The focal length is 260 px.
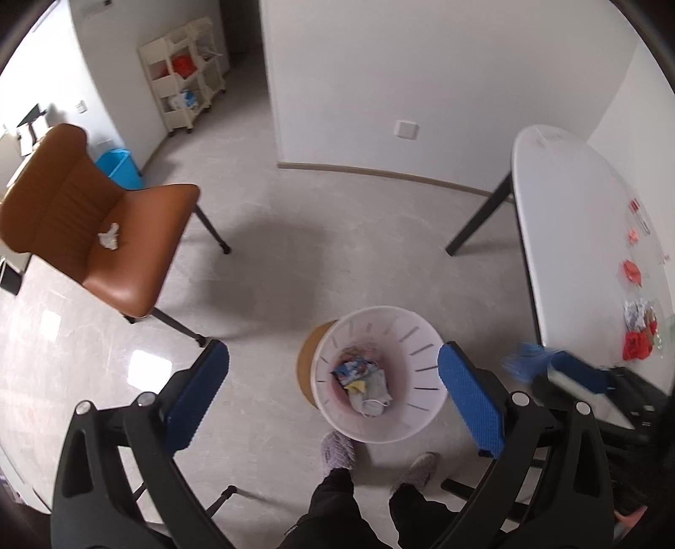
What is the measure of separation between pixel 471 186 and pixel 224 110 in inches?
75.09

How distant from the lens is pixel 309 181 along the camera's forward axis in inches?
51.51

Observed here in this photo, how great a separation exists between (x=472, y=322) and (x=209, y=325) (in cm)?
111.8

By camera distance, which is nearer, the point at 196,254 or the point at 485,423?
the point at 485,423

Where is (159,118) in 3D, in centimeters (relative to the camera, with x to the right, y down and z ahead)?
(-129.7, -116.4, 135.5)

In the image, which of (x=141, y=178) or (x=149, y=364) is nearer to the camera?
(x=149, y=364)

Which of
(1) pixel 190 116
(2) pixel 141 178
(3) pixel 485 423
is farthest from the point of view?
(1) pixel 190 116

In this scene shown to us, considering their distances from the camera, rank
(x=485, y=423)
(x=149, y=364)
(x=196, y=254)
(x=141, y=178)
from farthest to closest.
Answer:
1. (x=141, y=178)
2. (x=196, y=254)
3. (x=149, y=364)
4. (x=485, y=423)

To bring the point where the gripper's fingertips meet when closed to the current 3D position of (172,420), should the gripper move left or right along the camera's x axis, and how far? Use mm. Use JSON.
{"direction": "left", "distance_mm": 52}

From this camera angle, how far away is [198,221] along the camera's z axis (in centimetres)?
119.0

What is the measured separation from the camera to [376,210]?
4.064 feet

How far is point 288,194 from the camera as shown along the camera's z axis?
126.6 centimetres

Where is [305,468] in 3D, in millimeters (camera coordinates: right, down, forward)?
(-101, 712, 753)

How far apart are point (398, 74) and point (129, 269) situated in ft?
3.83

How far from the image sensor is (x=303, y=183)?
51.23 inches

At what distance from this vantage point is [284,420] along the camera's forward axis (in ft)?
2.73

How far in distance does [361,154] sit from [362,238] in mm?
461

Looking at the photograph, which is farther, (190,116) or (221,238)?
(190,116)

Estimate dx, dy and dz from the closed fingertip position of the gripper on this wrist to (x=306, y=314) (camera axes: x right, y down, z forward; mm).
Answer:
(-104, 124, 879)

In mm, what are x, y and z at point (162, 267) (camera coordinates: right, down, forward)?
(-459, -18, 594)

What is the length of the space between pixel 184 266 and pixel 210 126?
3.939 ft

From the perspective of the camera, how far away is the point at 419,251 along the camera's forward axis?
1146mm

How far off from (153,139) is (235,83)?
43.11 inches

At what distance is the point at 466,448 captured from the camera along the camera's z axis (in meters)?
0.77

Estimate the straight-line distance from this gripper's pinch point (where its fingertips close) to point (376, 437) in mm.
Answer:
374

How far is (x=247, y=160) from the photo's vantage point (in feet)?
4.54

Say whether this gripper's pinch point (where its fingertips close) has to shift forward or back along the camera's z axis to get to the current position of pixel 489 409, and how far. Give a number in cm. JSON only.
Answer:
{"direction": "back", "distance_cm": 6.4}
